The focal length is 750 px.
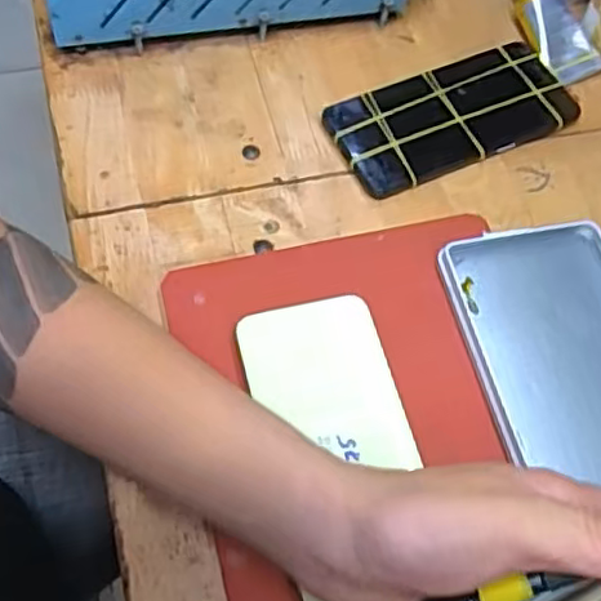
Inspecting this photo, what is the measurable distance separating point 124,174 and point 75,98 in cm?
7.1

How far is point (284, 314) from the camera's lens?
413 mm

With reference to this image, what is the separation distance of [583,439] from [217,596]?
20.5 centimetres

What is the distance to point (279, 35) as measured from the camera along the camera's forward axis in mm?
528

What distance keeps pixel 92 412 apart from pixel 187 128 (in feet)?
0.75

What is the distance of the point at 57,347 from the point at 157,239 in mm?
131

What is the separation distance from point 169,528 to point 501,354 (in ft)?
0.66

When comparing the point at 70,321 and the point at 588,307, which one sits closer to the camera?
the point at 70,321

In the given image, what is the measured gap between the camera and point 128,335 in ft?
1.09

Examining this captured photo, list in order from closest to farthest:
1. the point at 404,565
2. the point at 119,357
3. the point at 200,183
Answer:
1. the point at 404,565
2. the point at 119,357
3. the point at 200,183

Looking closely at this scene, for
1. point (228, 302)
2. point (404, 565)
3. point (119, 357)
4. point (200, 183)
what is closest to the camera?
point (404, 565)

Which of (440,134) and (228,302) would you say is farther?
(440,134)

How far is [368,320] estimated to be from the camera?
415mm

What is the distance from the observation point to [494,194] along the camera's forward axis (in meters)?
0.48

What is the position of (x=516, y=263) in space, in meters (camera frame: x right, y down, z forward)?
(0.125, -0.022, 0.442)

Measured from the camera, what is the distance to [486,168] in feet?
1.60

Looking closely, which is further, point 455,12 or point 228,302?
point 455,12

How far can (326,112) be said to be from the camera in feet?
1.61

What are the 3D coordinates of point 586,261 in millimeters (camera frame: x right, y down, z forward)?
(167, -23, 447)

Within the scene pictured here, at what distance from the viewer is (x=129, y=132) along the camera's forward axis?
0.48m

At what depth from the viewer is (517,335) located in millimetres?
428

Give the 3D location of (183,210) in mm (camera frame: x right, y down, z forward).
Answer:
(-72, -55, 456)

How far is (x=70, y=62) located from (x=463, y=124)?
0.27 m
